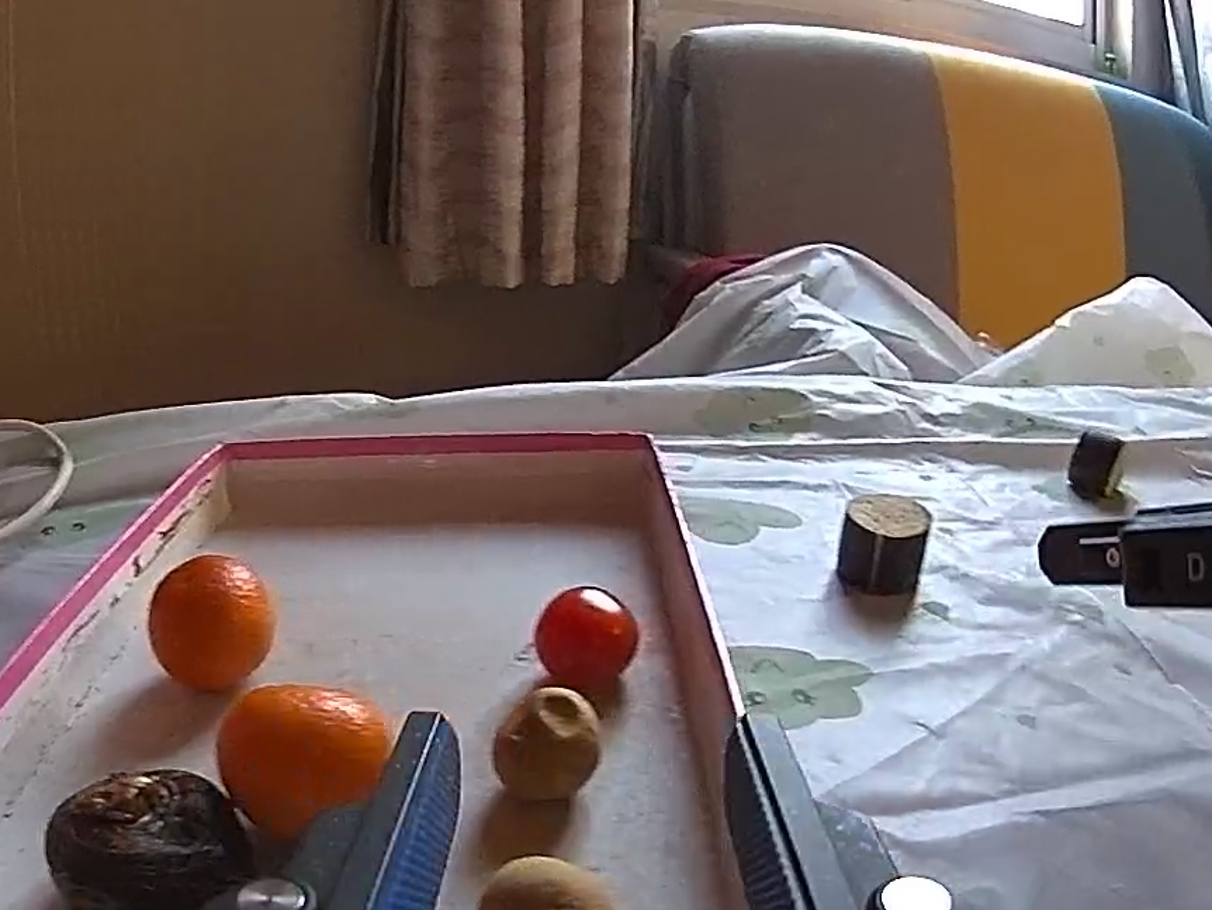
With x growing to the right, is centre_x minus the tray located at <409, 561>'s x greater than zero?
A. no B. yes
B
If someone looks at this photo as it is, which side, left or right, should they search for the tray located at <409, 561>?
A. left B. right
A
